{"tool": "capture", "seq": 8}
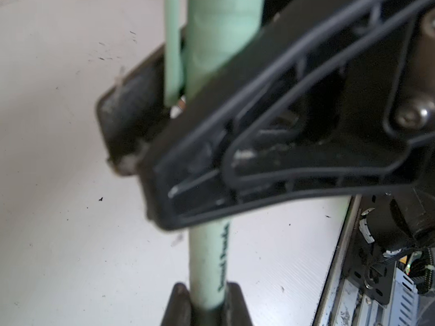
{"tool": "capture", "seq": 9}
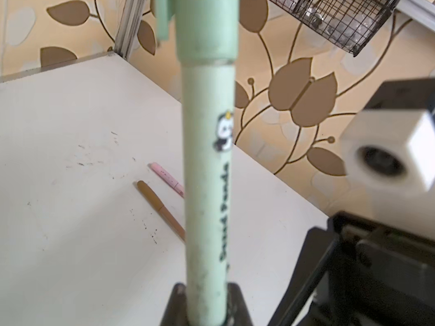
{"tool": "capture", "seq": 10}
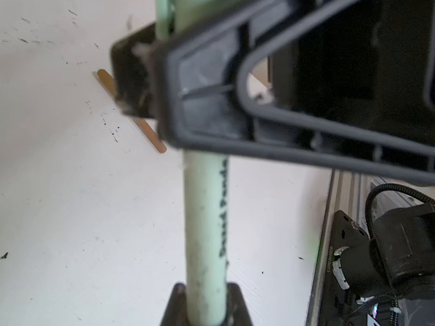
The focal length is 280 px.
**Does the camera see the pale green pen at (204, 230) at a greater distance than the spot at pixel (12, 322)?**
no

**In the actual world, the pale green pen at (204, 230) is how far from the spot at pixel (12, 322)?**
about 23.3 centimetres

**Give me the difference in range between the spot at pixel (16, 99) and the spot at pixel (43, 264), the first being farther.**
about 5.2 centimetres

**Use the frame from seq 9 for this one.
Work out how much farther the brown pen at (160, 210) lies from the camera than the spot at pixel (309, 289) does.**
about 28.0 centimetres

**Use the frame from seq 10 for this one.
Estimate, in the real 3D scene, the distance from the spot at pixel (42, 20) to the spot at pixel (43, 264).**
about 30.6 centimetres

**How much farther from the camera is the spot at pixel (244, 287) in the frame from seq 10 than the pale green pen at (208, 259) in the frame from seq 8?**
25.8 centimetres

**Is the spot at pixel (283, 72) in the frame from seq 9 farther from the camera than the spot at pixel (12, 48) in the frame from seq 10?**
yes

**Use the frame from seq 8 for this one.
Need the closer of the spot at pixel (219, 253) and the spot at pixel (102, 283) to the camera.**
the spot at pixel (219, 253)

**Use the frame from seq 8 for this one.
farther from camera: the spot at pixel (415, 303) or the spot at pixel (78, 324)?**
the spot at pixel (415, 303)

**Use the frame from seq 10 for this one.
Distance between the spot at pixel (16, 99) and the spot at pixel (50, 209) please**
about 12.7 centimetres

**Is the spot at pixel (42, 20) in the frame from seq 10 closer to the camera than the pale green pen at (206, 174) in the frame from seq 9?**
no

